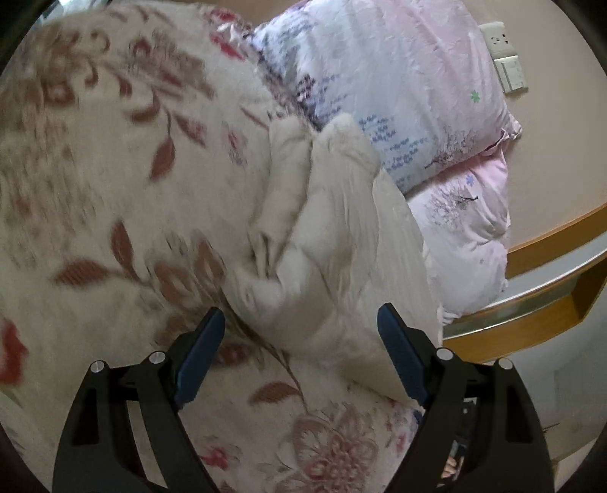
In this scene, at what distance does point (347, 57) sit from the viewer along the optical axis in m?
0.247

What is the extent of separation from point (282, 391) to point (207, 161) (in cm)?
16.7

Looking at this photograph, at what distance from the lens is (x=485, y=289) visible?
0.498 metres

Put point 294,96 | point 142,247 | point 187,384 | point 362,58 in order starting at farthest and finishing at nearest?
point 294,96 → point 362,58 → point 142,247 → point 187,384

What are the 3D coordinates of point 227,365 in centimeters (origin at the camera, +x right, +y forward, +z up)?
(-4.2, 11.5, -6.7)

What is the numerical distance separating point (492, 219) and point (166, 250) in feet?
1.906

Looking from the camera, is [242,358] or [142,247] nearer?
[142,247]

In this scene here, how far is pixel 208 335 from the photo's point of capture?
0.088 m

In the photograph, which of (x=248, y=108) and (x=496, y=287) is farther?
(x=496, y=287)

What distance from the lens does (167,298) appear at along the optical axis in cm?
9.8

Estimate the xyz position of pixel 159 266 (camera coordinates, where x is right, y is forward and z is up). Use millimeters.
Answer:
(-70, 100, -10)

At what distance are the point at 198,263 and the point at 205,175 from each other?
0.062 metres

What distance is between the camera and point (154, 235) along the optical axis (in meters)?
0.101

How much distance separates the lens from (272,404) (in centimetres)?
12.8

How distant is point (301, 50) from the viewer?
0.245 m

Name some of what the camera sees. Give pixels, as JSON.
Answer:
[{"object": "floral bedspread", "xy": [95, 170]}]

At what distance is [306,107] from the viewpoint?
309mm

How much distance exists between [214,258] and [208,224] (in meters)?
0.021
